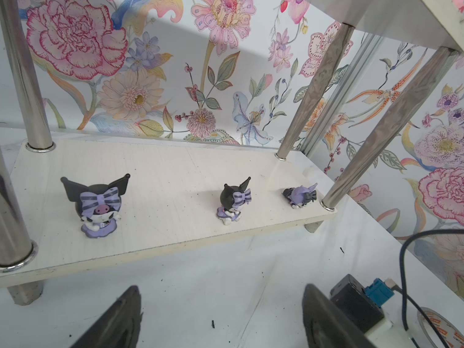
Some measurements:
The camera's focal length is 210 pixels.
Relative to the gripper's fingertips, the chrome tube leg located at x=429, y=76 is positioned 11.2 inches right, 3.1 inches up and 9.6 inches forward.
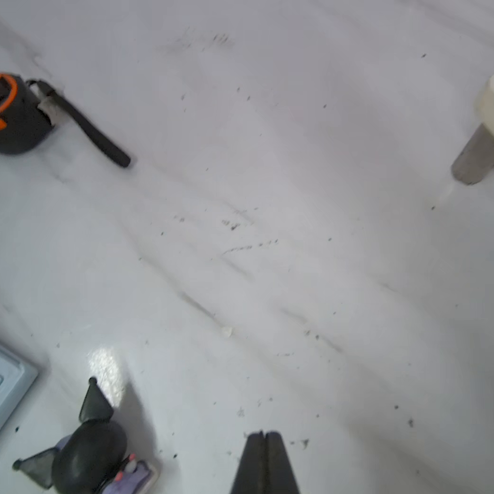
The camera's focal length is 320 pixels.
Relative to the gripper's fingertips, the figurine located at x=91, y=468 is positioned 3.2 inches left, 2.5 inches down and 1.4 inches forward.
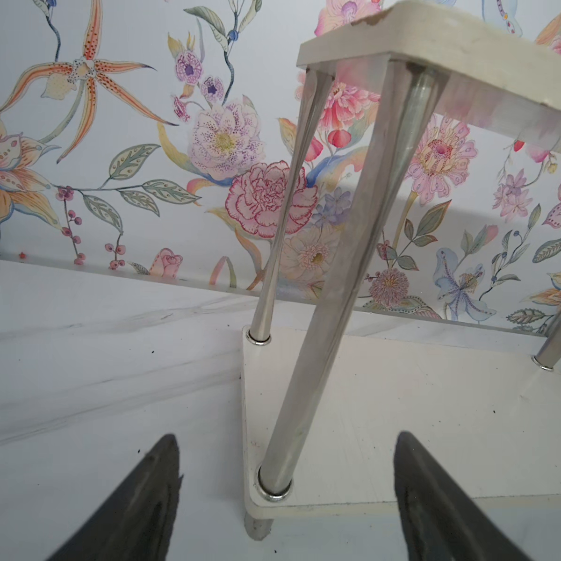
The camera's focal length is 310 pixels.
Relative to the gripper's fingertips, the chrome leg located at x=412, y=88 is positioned 2.0 inches right, 3.6 inches up and 3.0 inches forward.
